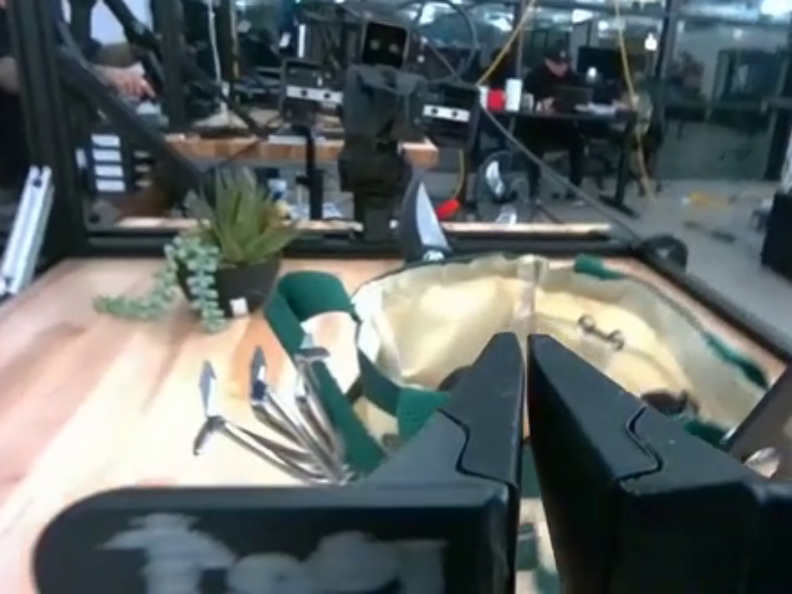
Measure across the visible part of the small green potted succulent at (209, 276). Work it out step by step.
Actual size: about 9.5 cm
Edge pixels: (173, 240), (248, 314)
Apparent size = sqrt((248 - 173)^2 + (314 - 240)^2) = 105 px
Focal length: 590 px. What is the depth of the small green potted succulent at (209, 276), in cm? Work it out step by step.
Depth = focal length * actual size / apparent size = 590 * 9.5 / 105 = 53.4 cm
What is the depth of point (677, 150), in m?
4.921
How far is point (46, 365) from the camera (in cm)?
46.2
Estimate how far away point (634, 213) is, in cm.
452.2
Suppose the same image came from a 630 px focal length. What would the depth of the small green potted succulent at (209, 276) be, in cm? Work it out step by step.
Depth = focal length * actual size / apparent size = 630 * 9.5 / 105 = 57.0 cm
